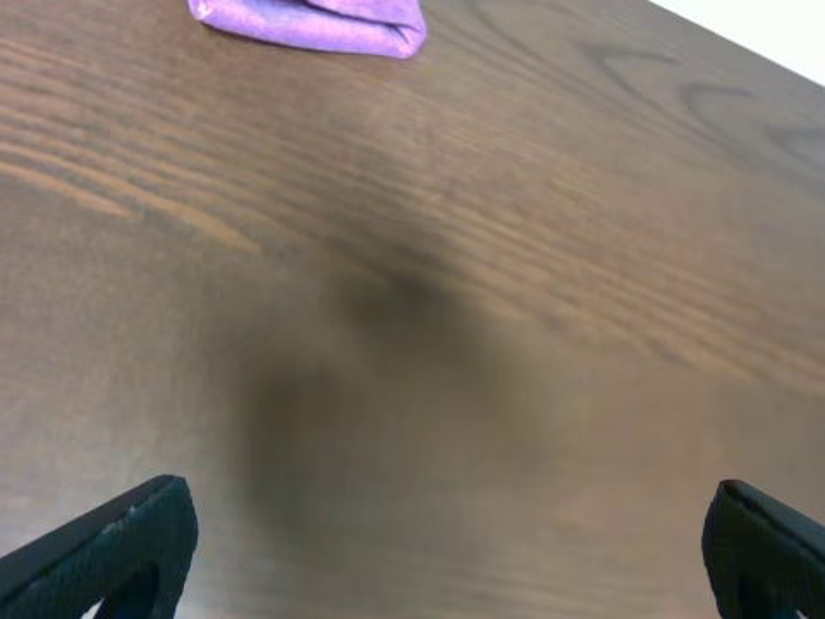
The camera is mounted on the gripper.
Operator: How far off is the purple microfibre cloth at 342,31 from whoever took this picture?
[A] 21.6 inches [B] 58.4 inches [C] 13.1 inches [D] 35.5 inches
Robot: C
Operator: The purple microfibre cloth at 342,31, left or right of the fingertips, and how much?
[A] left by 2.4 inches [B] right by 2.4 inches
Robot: A
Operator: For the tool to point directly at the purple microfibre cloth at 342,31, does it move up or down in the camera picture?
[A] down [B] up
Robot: B
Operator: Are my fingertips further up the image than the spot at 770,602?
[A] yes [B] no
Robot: A
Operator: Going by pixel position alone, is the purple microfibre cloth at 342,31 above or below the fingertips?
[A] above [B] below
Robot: A
